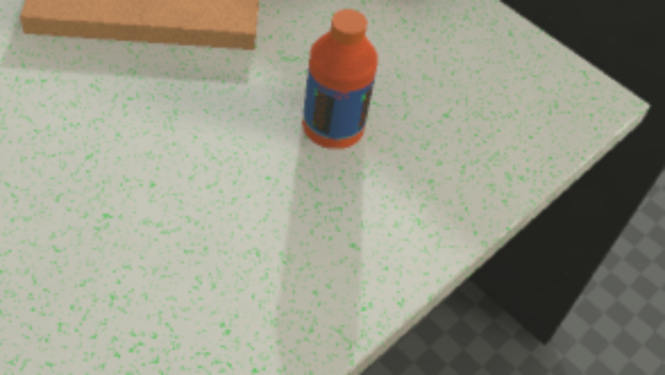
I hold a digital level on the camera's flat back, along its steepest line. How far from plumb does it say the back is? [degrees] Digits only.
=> 53
